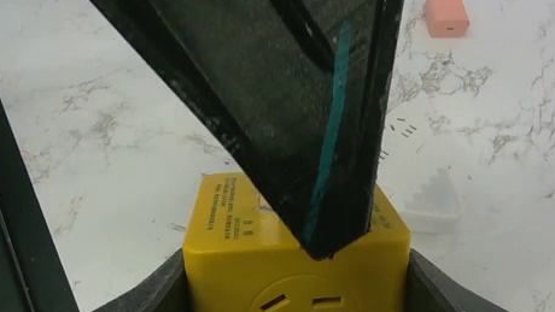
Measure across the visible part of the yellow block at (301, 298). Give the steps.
Physical span ≈ 5.5 cm
Endpoints: (192, 298), (402, 298)
Span in pixels = 402 - 192 = 210 px
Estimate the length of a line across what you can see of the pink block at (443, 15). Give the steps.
Physical span ≈ 4.7 cm
Endpoints: (425, 15), (467, 15)
Span in pixels = 467 - 425 = 42 px
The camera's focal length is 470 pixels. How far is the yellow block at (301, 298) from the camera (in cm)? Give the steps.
Depth = focal length × physical span / span in pixels = 470 × 5.5 / 210 = 12.3 cm
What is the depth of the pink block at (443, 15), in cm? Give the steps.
Depth = focal length × physical span / span in pixels = 470 × 4.7 / 42 = 52.6 cm
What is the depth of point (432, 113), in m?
0.50
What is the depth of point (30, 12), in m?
0.49
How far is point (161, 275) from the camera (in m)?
0.12
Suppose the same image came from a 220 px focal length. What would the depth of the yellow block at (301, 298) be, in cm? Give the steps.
Depth = focal length × physical span / span in pixels = 220 × 5.5 / 210 = 5.8 cm
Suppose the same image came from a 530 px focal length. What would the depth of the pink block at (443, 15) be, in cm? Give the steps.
Depth = focal length × physical span / span in pixels = 530 × 4.7 / 42 = 59.3 cm
